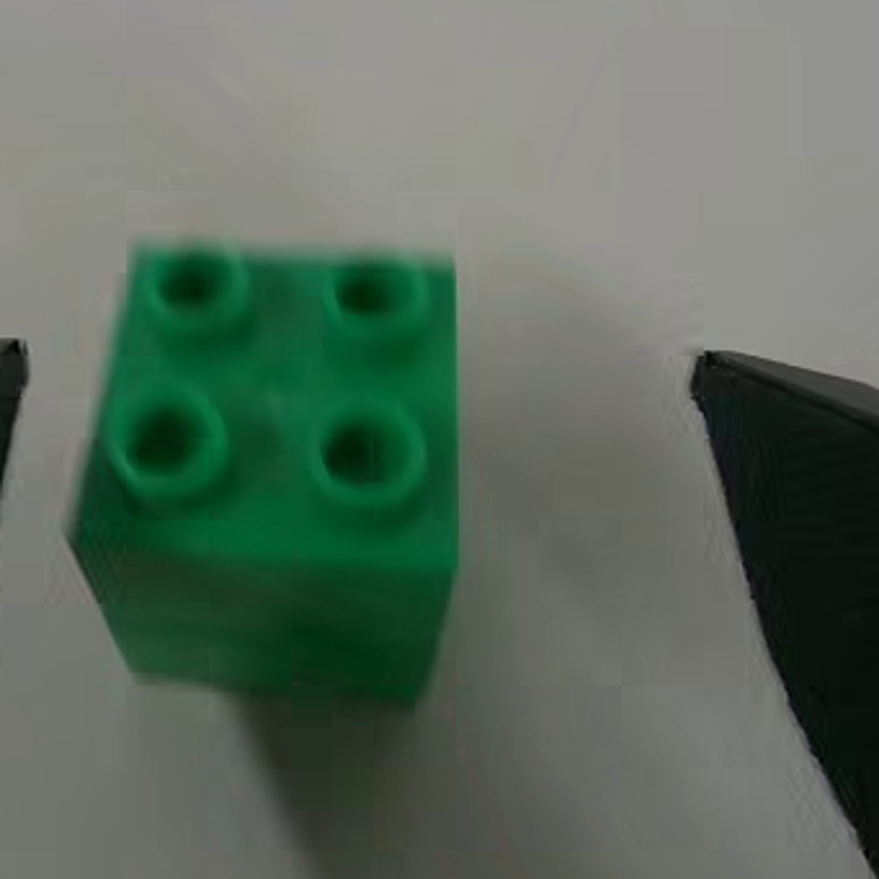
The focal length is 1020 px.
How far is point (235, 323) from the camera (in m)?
0.10
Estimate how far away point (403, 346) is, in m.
0.10
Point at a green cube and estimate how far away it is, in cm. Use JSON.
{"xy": [271, 465], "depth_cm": 9.2}
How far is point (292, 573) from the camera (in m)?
0.09
